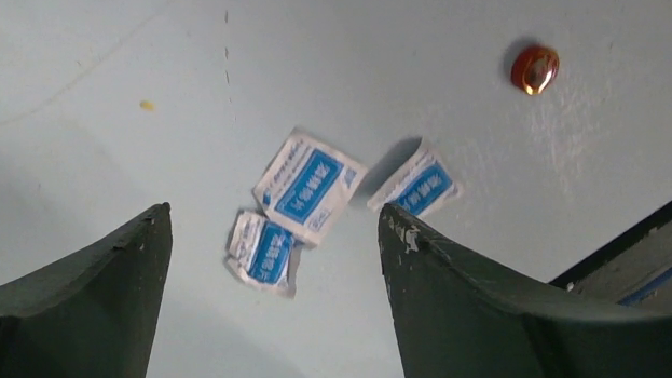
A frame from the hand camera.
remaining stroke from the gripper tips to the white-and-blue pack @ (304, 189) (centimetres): 6.1
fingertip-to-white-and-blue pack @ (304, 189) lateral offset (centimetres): 1.5 to the right
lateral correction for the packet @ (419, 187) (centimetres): 8.1 to the right
